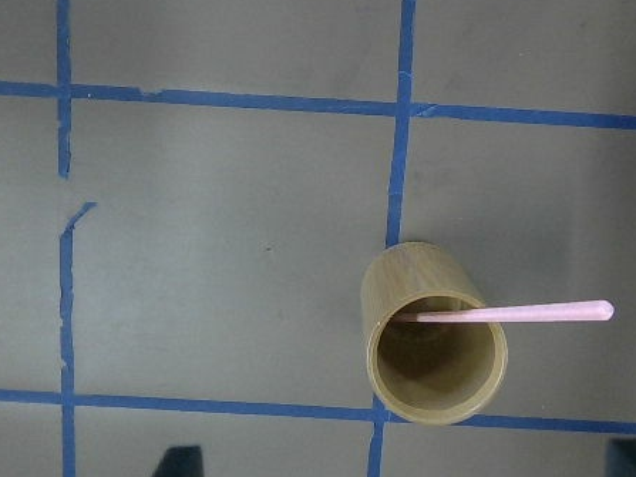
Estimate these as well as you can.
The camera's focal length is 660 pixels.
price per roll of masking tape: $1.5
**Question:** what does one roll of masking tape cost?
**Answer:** one roll of masking tape costs $1.5.

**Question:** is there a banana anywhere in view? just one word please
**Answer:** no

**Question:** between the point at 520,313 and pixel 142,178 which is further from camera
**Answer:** Pixel 142,178.

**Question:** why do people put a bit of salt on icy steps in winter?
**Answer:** salt lowers the freezing point of water, so it helps the ice melt.

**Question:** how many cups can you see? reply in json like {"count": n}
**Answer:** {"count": 1}

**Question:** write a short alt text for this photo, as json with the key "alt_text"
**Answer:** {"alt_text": "a wooden-looking cup with a pink stick in it, on a grey surface marked with blue tape"}

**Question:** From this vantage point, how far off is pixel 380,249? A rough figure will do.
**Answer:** 497 millimeters.

